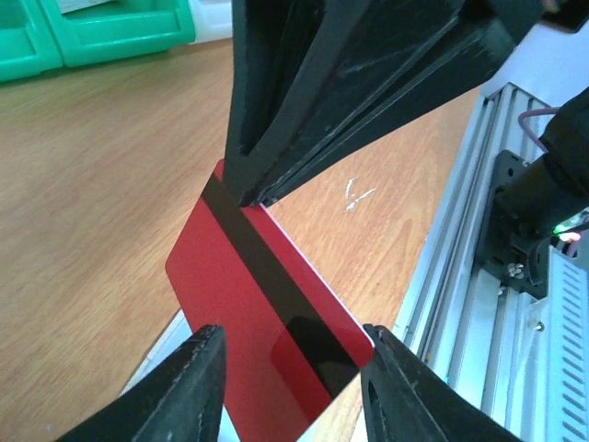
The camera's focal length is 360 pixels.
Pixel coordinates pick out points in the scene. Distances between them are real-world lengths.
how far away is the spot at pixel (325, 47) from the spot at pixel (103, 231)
approx. 216 millimeters
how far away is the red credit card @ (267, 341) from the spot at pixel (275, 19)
approx. 90 millimeters
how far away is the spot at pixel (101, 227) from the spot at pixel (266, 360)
approx. 186 millimeters
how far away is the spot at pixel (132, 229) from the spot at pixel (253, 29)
approx. 186 millimeters
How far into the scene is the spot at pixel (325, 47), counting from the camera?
approx. 71 millimeters
